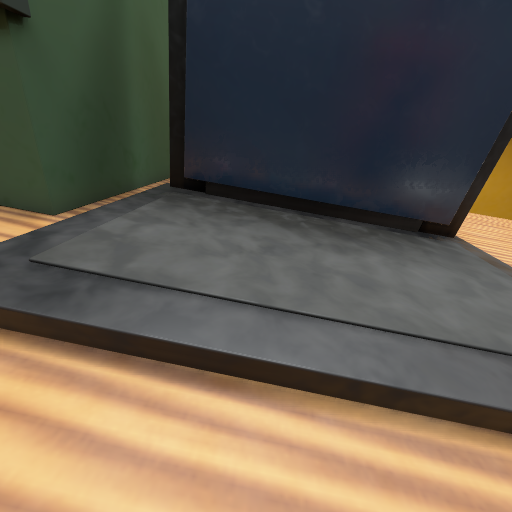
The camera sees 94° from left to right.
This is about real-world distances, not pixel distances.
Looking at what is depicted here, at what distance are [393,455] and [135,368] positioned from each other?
161mm

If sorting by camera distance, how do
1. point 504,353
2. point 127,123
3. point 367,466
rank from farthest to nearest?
point 127,123
point 504,353
point 367,466

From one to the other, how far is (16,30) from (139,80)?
0.239 metres

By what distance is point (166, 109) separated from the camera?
588 millimetres

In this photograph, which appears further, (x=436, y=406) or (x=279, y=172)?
(x=279, y=172)

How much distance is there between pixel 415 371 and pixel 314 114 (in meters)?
0.395

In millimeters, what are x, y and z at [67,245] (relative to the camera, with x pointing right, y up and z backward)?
(-179, 10, -226)

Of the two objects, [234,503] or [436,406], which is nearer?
[234,503]

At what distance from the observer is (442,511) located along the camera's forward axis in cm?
11.4

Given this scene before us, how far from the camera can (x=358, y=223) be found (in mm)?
473

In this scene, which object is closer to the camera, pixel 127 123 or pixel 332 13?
pixel 332 13

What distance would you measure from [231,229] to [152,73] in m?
0.435

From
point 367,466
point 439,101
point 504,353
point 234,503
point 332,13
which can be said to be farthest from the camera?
point 439,101

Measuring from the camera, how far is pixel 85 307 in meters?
0.165

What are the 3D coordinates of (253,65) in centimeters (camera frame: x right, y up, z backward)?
(-0.4, 30.4, -37.9)

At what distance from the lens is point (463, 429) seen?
0.498 feet

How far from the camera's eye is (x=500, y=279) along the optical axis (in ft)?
1.037

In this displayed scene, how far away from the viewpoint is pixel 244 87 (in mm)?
393

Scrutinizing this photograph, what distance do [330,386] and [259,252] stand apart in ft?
0.519

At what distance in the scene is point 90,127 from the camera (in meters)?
0.372

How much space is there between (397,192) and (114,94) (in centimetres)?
52.9

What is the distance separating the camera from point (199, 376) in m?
0.156

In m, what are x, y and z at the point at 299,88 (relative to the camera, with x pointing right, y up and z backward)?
(0.071, 0.272, -0.385)
